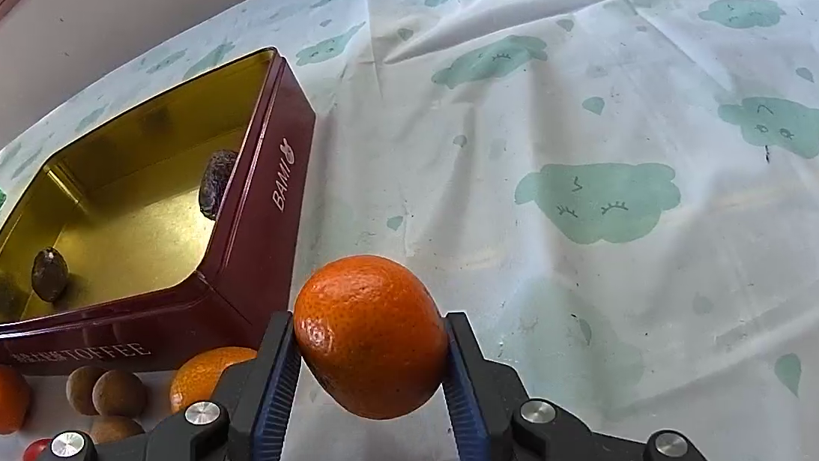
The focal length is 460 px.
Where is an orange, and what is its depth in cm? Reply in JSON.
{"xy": [369, 321], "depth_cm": 9.8}
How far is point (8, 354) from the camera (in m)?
0.201
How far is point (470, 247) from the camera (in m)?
0.169
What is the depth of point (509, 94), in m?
0.222
